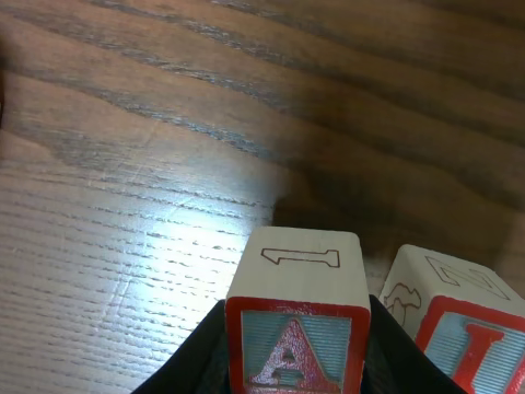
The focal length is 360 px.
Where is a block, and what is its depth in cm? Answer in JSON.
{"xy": [296, 302], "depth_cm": 7.1}
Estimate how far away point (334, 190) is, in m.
0.106
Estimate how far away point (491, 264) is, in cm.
11.0
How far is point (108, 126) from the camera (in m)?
0.105
